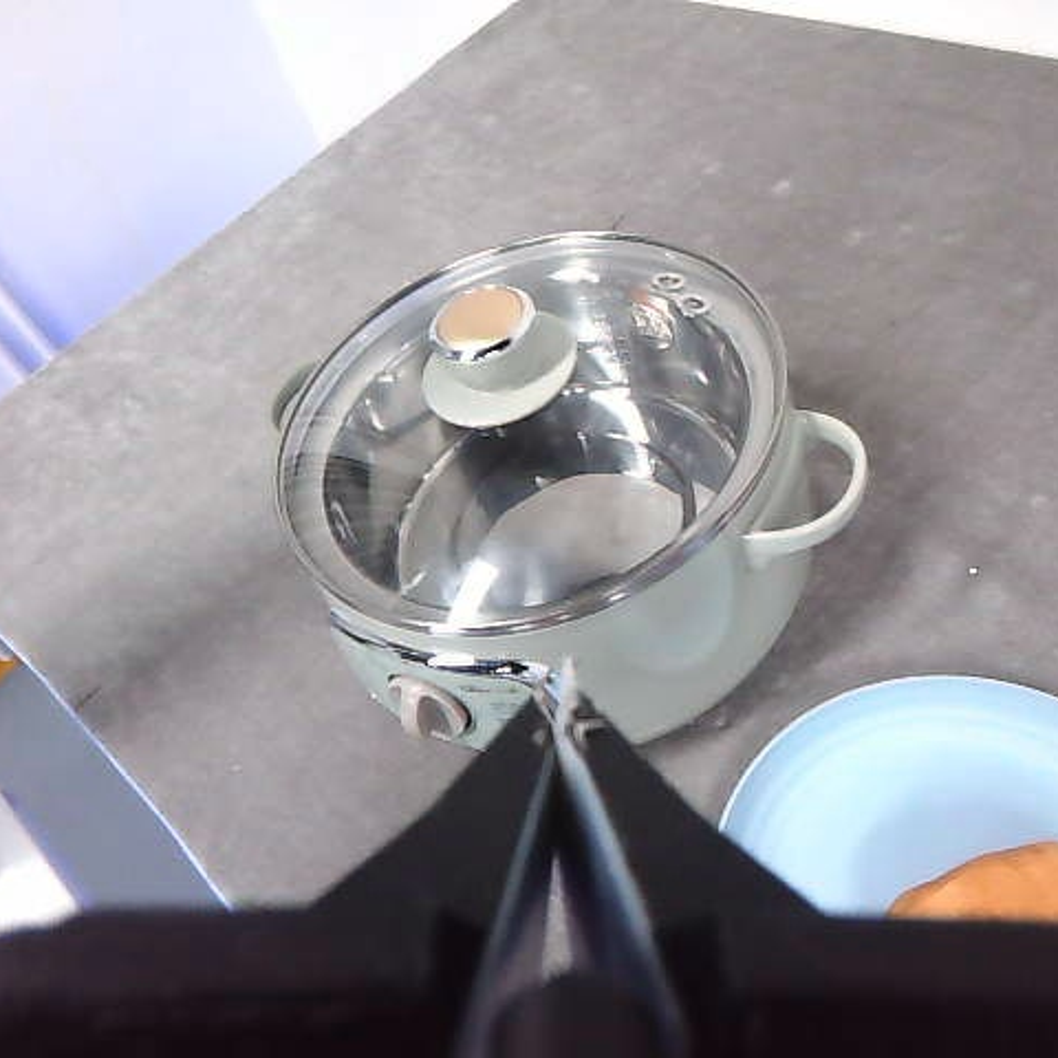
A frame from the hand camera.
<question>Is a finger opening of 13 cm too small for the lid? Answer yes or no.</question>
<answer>yes</answer>
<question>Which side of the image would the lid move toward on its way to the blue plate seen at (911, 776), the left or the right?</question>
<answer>right</answer>
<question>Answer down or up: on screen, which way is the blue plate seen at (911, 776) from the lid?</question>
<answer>down</answer>
